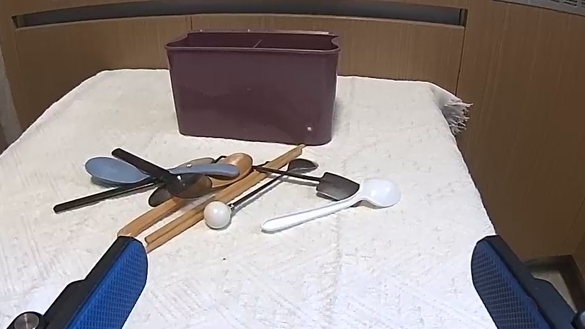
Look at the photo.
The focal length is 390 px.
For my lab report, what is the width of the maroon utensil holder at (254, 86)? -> 7.0 inches
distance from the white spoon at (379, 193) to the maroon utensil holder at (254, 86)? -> 6.6 inches
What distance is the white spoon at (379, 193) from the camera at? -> 13.0 inches
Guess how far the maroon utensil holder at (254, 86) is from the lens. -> 15.5 inches
